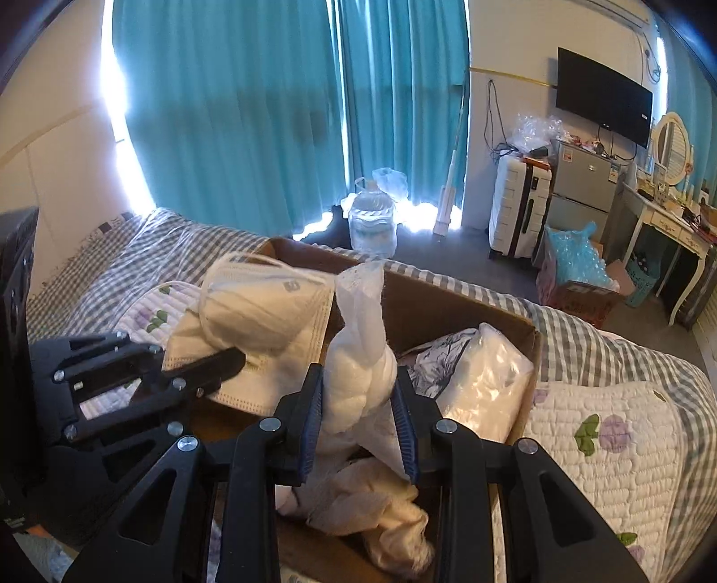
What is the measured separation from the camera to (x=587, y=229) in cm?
89.5

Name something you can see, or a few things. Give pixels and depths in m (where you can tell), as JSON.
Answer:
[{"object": "floral quilt", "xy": [605, 440]}, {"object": "box", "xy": [430, 305], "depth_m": 0.183}, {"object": "small fridge", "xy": [582, 180]}, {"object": "water jug", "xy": [372, 220]}, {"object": "dressing table", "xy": [663, 224]}, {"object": "plastic-wrapped white pack", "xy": [484, 386], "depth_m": 0.122}]

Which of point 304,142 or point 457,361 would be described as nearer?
point 457,361

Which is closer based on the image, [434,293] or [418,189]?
[434,293]

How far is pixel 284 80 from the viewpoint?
1.126 metres

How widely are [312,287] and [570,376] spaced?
28.2 centimetres

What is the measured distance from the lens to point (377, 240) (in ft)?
4.909

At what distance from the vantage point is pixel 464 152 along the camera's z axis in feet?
5.251

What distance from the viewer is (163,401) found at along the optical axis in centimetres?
9.6

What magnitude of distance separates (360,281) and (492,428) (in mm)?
97

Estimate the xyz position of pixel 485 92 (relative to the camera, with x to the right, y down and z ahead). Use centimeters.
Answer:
(78.7, -129.1, 121.1)

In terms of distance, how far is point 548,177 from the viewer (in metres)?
1.062

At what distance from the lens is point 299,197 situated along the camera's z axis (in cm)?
161.8

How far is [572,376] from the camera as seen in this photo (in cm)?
22.5

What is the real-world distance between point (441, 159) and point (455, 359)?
6.395 ft

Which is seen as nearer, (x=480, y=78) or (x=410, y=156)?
(x=480, y=78)

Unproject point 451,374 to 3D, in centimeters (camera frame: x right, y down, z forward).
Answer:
(4.6, 3.6, 12.9)
